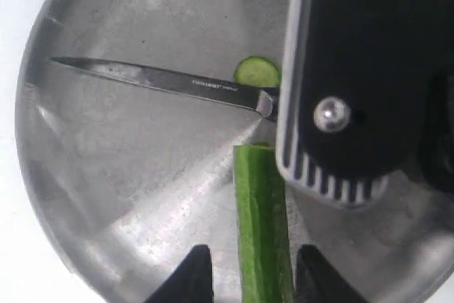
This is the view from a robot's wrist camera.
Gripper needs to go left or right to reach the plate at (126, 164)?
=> Left for the plate at (126, 164).
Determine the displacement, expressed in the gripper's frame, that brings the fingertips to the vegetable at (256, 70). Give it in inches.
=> You'd move 0.1 in right, 1.9 in up and 4.8 in forward.
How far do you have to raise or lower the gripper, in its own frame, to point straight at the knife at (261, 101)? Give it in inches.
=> The gripper's vertical error to the knife at (261, 101), expressed in its own frame, is 1.3 in up.
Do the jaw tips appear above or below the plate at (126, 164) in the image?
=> The jaw tips appear below the plate at (126, 164) in the image.
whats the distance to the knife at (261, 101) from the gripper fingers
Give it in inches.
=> 4.7 in in a straight line.
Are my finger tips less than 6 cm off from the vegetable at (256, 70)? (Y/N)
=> N
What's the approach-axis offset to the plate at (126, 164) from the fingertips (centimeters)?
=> 10.8 cm in the pointing direction.
